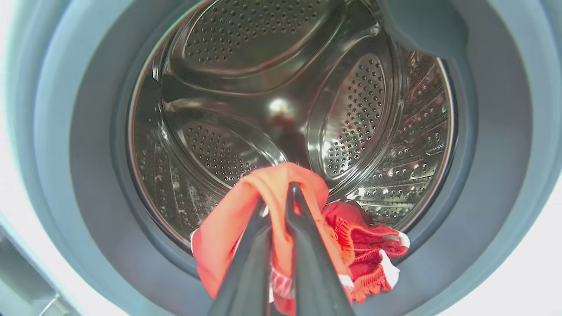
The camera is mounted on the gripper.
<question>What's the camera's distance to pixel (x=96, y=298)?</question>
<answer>165 millimetres.</answer>
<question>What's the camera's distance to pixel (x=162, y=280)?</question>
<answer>197 millimetres.</answer>
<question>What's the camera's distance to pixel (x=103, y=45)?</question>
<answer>97 millimetres.</answer>
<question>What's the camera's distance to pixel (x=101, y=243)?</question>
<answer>149 millimetres.</answer>
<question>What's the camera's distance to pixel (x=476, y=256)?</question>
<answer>164 millimetres.</answer>
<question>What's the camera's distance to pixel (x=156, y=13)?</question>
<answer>115 millimetres.</answer>
